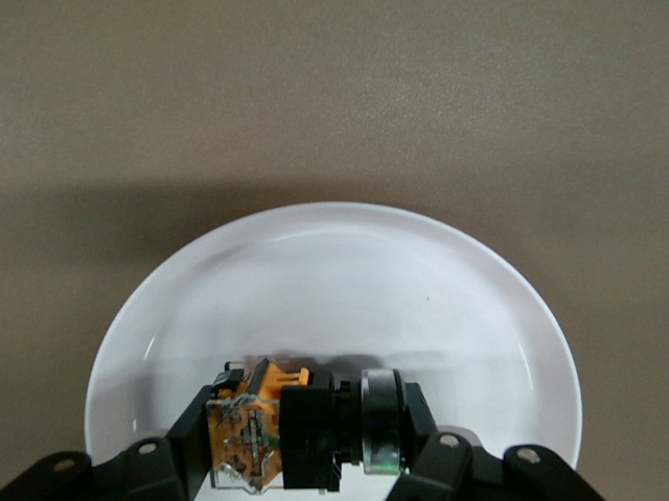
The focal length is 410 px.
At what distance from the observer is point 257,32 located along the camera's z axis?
134 mm

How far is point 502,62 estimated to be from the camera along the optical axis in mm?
137

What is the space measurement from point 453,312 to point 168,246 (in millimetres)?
108

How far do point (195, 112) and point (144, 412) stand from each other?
11.6 cm

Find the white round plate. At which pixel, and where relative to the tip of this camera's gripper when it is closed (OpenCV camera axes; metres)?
(344,272), offset (0.014, -0.052, -0.016)

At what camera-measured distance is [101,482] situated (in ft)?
0.338

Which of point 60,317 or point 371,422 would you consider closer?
point 371,422

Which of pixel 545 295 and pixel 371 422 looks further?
pixel 545 295

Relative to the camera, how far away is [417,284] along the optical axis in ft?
0.487

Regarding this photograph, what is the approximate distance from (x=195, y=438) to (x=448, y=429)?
3.82 inches

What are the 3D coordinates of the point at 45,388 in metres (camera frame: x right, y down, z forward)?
(-0.116, 0.054, 0.159)

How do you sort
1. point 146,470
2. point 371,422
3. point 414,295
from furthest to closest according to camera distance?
1. point 414,295
2. point 371,422
3. point 146,470

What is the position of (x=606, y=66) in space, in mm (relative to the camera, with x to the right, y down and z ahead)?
(93, -64, 138)

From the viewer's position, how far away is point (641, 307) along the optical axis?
0.514 ft

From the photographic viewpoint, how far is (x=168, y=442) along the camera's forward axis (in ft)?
0.372

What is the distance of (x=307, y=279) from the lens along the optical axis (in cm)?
14.8

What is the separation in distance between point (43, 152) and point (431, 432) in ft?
0.522

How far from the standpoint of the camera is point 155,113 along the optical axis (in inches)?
5.46

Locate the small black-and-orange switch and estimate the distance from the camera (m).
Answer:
(273, 429), 0.127 m
